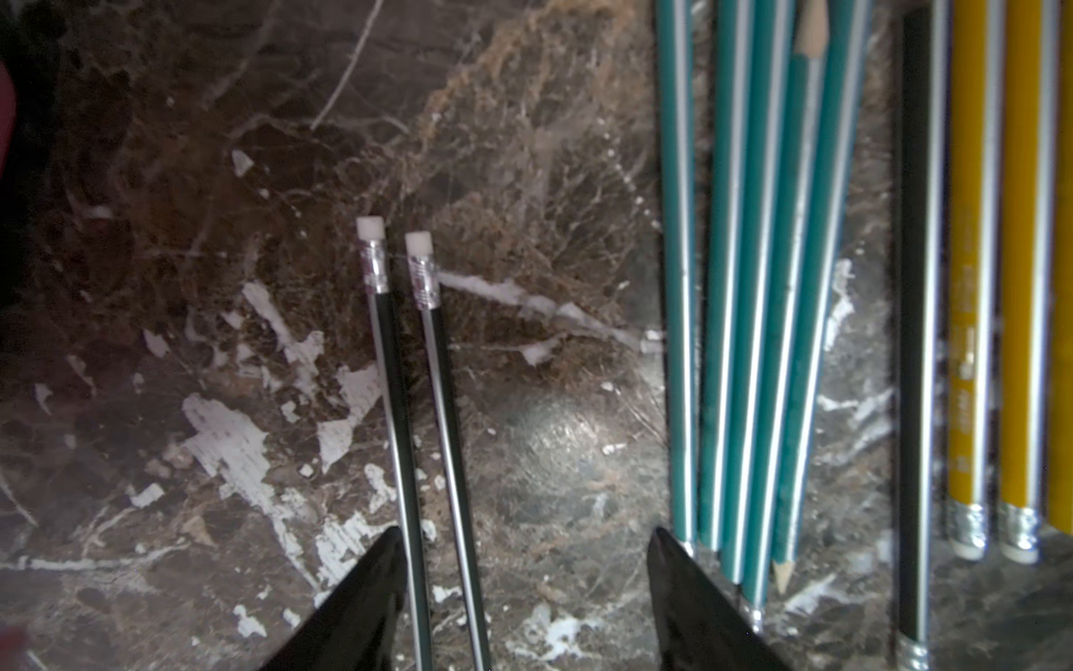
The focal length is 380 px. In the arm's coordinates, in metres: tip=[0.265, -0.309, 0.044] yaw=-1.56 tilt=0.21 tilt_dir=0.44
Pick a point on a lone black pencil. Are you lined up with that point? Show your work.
Lone black pencil: at (916, 348)
Going straight down, the gripper lands at: (533, 465)
Gap right in the picture ~ 0.100 m
Gap up in the picture ~ 0.044 m
Picture right, in the arm's axes = (cos(yaw), sin(yaw)) = (cos(-1.56), sin(-1.56)) = (0.011, -1.000)
Picture up, in the arm's axes = (-sin(yaw), cos(yaw)) = (1.000, 0.011)
Move = gap right * picture right + gap up * picture up = 0.100 * (0.011, -1.000) + 0.044 * (1.000, 0.011) = (0.045, -0.100) m
Target = tip + move = (0.265, -0.309) + (0.045, -0.100) = (0.310, -0.409) m
Length of the move = sqrt(0.045**2 + (-0.100)**2) = 0.110 m
Lined up (within 0.02 m)? 0.110 >= 0.02, so no
